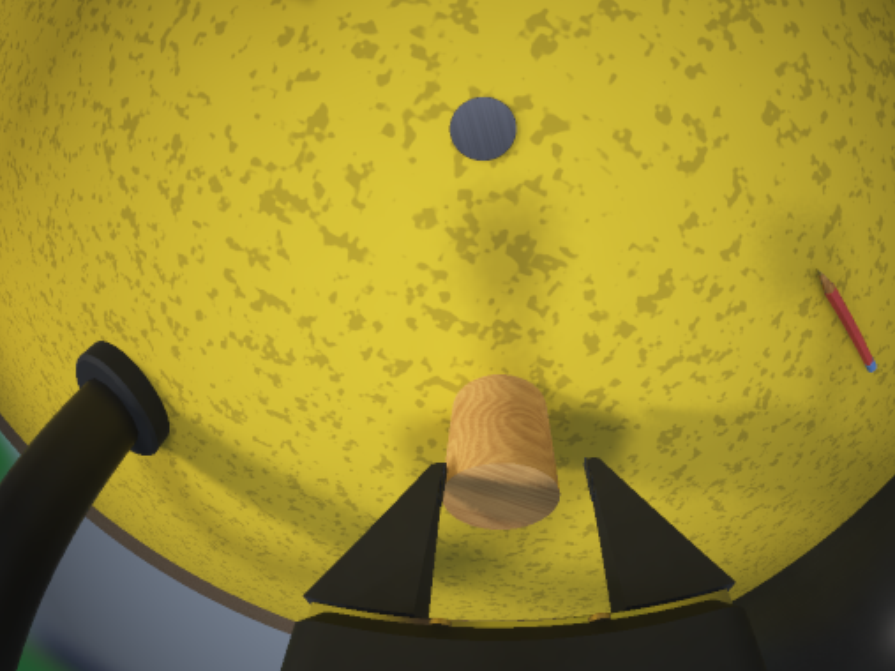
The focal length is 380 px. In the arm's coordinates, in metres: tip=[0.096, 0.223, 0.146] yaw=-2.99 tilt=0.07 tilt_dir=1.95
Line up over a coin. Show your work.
Coin: at (482, 128)
Where the gripper would land: (511, 384)
Offset right in the picture ≈ -0.006 m
Offset up in the picture ≈ 0.109 m
Picture right, in the arm's axes = (cos(yaw), sin(yaw)) = (cos(-2.99), sin(-2.99)) = (-0.989, -0.151)
Picture up, in the arm's axes = (-sin(yaw), cos(yaw)) = (0.151, -0.989)
Move = offset right · picture right + offset up · picture up = -0.006 · (-0.989, -0.151) + 0.109 · (0.151, -0.989) = (0.022, -0.107) m
Target = tip + move = (0.096, 0.223) + (0.022, -0.107) = (0.118, 0.116) m
Distance to move = √(0.022² + (-0.107)²) = 0.109 m
Already lined up (within 0.02 m)? 0.109 ≥ 0.02, so no
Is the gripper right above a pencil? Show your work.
Pencil: at (848, 320)
Where the gripper would land: (511, 384)
Offset right in the picture ≈ 0.187 m
Offset up in the picture ≈ 0.029 m
Picture right, in the arm's axes = (cos(yaw), sin(yaw)) = (cos(-2.99), sin(-2.99)) = (-0.989, -0.151)
Picture up, in the arm's axes = (-sin(yaw), cos(yaw)) = (0.151, -0.989)
Move = offset right · picture right + offset up · picture up = 0.187 · (-0.989, -0.151) + 0.029 · (0.151, -0.989) = (-0.181, -0.057) m
Target = tip + move = (0.096, 0.223) + (-0.181, -0.057) = (-0.085, 0.166) m
Distance to move = √((-0.181)² + (-0.057)²) = 0.190 m
Lined up (within 0.02 m)? 0.190 ≥ 0.02, so no
